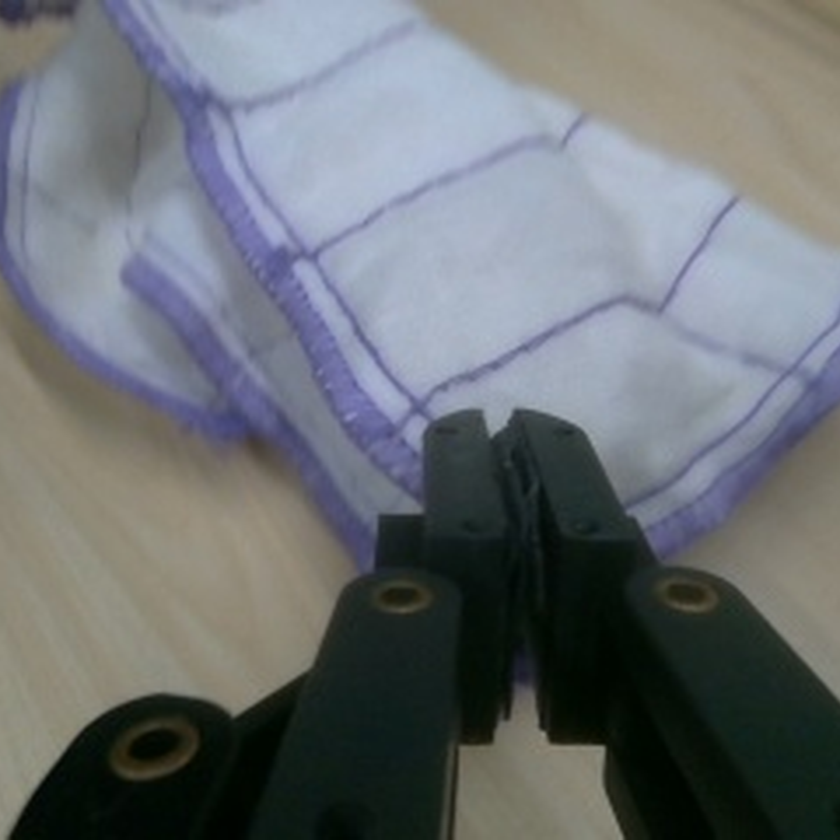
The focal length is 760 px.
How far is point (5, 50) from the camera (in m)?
0.25
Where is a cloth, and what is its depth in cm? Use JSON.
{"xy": [320, 232], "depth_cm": 14.2}
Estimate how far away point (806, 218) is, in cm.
19.1
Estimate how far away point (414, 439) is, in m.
0.12
